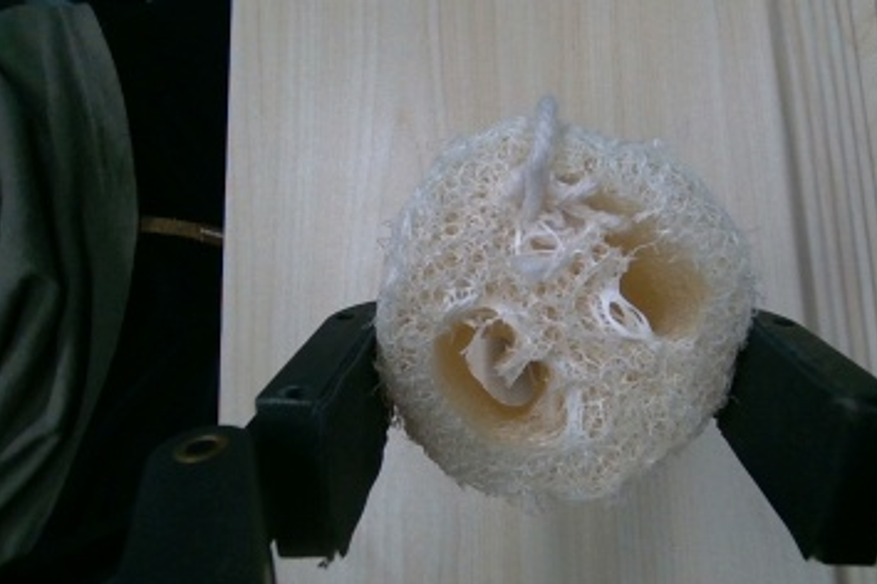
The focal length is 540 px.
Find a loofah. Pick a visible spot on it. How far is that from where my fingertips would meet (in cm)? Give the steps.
Where the fingertips would meet: pixel (544, 328), depth: about 11.2 cm
Loofah: pixel (566, 295), depth: about 7.0 cm
Forward = object depth - fingertip depth = 7.0 - 11.2 = -4.2 cm
Right of the fingertips: about -0.1 cm
Down from the fingertips: about -0.7 cm
Total distance = sqrt(forward^2 + right^2 + down^2) = sqrt((-4.2)^2 + (-0.1)^2 + (-0.7)^2) = 4.3 cm
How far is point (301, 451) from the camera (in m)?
0.066
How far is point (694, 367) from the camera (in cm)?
7.1
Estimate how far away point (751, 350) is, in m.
0.082
